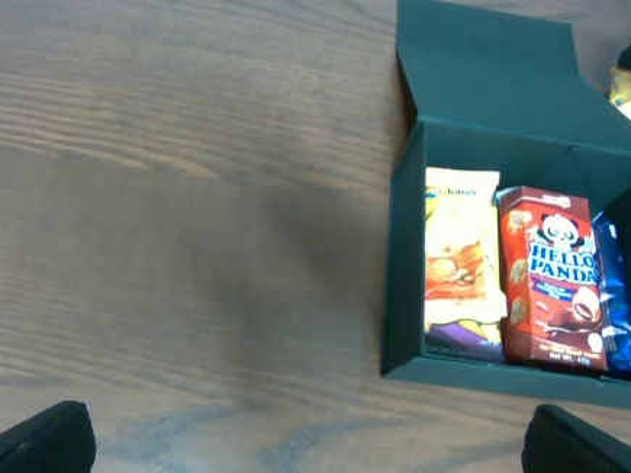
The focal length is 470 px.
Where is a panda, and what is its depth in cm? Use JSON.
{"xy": [557, 232], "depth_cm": 36.1}
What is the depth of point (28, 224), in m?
0.37
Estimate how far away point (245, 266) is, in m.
0.38
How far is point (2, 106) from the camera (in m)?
0.41
